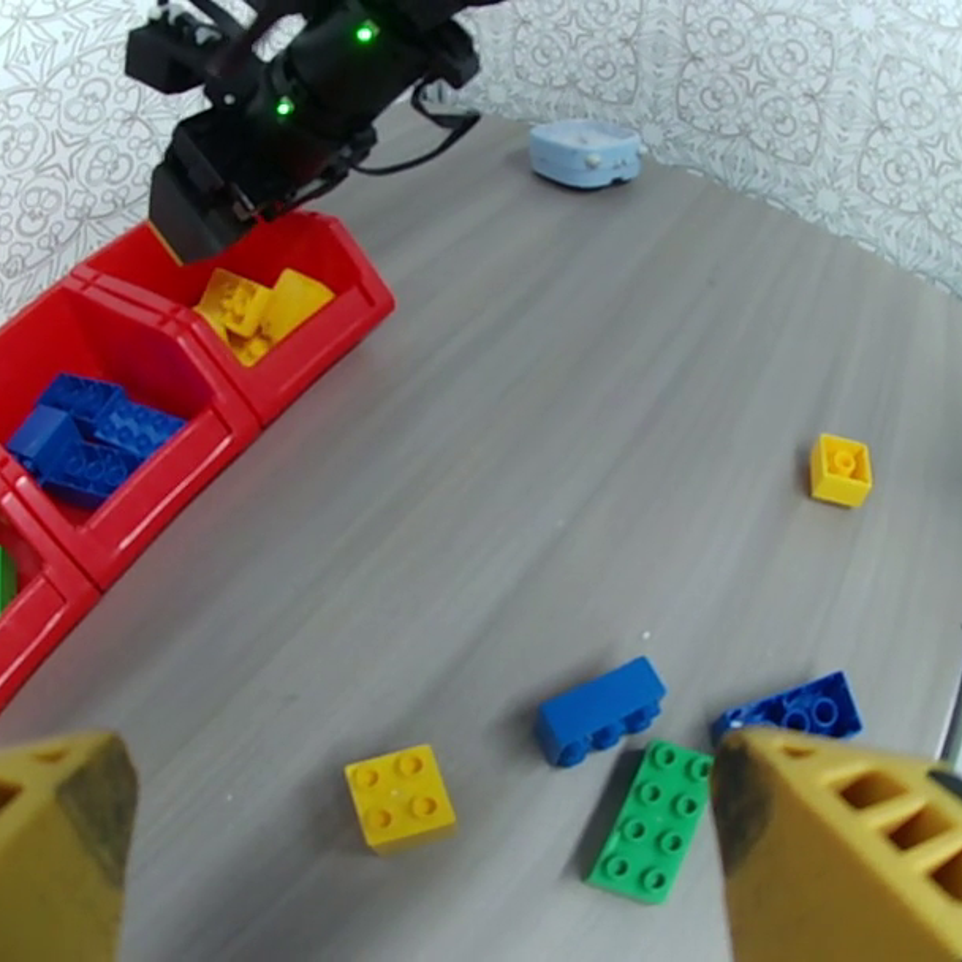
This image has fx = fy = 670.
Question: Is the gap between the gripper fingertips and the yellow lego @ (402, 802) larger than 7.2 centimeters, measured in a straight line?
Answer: yes

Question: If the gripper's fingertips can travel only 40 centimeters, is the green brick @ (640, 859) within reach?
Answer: yes

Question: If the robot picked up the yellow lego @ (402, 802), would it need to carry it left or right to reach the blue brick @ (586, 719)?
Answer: right

